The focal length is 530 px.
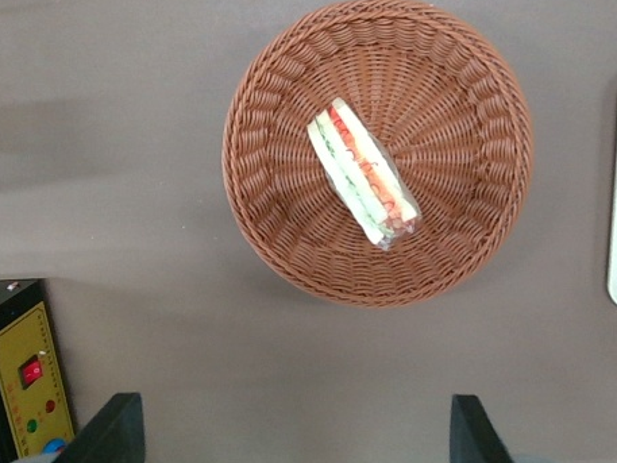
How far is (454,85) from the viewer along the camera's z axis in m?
0.510

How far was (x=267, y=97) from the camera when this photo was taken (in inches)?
20.05

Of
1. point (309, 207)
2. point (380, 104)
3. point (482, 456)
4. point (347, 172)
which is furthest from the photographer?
point (309, 207)

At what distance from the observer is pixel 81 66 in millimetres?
546

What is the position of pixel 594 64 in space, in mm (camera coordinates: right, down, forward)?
(285, -167, 503)

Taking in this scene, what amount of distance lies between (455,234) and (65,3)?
0.455 m

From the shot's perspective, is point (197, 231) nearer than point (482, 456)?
No

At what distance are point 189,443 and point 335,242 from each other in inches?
12.85

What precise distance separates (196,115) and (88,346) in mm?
307

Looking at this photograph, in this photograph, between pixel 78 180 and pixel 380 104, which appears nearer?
pixel 380 104

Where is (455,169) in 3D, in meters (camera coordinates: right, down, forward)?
(0.152, -0.064, 0.532)

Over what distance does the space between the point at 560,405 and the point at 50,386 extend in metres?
0.598

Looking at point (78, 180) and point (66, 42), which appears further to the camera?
point (78, 180)

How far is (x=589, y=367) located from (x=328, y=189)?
0.373 metres

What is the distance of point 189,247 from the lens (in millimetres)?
592

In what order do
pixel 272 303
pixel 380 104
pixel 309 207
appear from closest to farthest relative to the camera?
pixel 380 104
pixel 309 207
pixel 272 303

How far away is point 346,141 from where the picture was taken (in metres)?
0.483

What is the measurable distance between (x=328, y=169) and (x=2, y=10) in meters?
0.365

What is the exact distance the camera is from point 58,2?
53.1 cm

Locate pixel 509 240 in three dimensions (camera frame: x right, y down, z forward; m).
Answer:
(0.220, 0.010, 0.560)

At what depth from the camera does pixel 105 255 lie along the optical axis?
0.602 metres

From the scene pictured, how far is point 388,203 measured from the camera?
443 mm

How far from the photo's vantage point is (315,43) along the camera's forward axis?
19.16 inches
